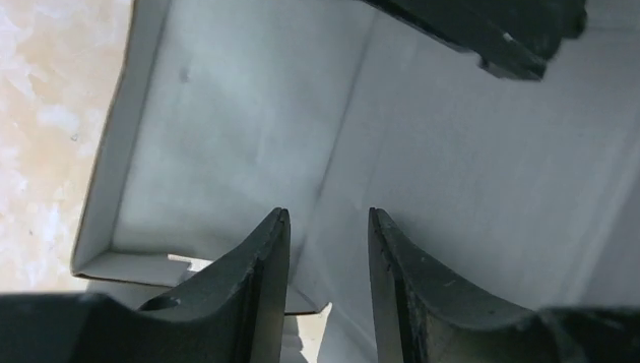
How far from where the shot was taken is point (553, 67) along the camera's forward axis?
0.343 ft

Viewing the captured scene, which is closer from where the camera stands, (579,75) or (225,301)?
(225,301)

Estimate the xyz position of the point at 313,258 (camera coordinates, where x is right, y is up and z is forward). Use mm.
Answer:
(-3, -31, 180)

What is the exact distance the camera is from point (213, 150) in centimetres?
16.5

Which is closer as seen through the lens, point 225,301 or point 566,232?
point 225,301

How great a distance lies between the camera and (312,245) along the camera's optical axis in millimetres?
182

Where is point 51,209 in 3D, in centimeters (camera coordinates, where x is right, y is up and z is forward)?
(-16.1, -1.7, 26.5)

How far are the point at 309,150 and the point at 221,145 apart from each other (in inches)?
1.31

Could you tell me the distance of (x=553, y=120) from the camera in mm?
104

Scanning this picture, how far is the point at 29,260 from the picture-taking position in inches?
10.56

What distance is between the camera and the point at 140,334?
42 millimetres

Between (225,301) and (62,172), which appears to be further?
(62,172)

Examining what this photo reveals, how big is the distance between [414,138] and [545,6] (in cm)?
7.8

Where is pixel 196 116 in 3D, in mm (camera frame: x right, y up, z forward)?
(-45, 24, 159)

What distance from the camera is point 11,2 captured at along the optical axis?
0.26m

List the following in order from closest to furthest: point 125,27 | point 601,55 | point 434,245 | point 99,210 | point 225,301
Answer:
point 225,301, point 601,55, point 434,245, point 99,210, point 125,27

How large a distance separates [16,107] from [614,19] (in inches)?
11.75

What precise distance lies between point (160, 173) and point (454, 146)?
0.10 meters

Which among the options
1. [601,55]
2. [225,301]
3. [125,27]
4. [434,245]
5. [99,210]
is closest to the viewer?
[225,301]

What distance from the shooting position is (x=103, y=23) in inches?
10.01

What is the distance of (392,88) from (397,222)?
47mm

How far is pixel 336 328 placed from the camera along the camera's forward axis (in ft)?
0.54

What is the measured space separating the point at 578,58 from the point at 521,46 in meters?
0.04
